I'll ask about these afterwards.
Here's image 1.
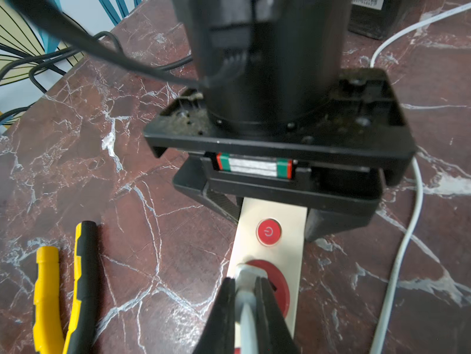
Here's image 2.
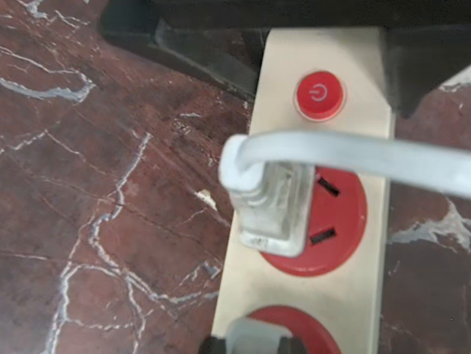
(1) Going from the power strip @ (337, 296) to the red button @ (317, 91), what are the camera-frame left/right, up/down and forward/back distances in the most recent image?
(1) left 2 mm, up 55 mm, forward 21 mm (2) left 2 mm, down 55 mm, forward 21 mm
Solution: 1
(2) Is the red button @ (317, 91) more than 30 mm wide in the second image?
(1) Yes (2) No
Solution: 2
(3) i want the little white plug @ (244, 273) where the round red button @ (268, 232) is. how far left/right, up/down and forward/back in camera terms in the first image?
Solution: Right 17 mm, up 11 mm, forward 31 mm
